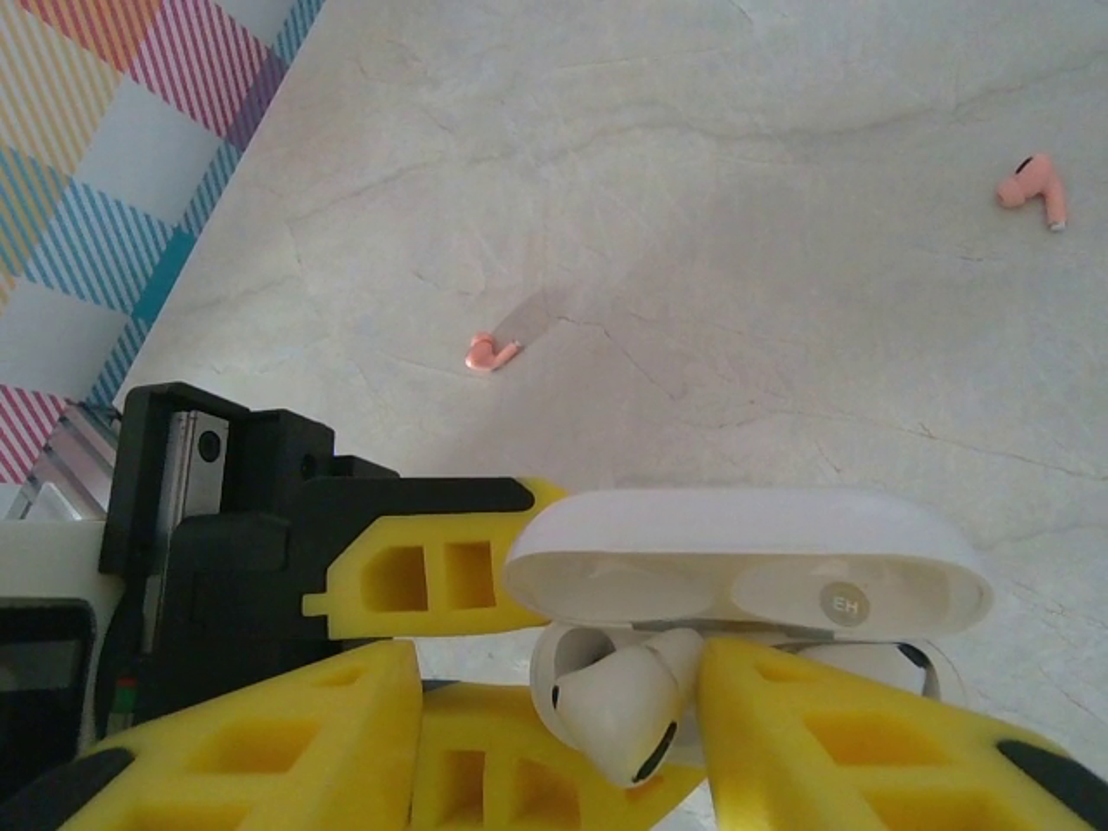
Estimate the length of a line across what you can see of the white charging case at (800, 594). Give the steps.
Actual size: about 5.5 cm
Edges: (555, 620), (986, 576)
Size in the image = sqrt((986 - 555)^2 + (620 - 576)^2) = 433 px
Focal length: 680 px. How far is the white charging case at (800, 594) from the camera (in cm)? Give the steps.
Distance = focal length * actual size / size in the image = 680 * 5.5 / 433 = 8.6 cm
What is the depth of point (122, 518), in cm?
11.6
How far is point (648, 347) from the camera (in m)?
0.35
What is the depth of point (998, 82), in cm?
30.3
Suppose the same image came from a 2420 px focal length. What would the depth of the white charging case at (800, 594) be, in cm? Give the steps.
Distance = focal length * actual size / size in the image = 2420 * 5.5 / 433 = 30.7 cm
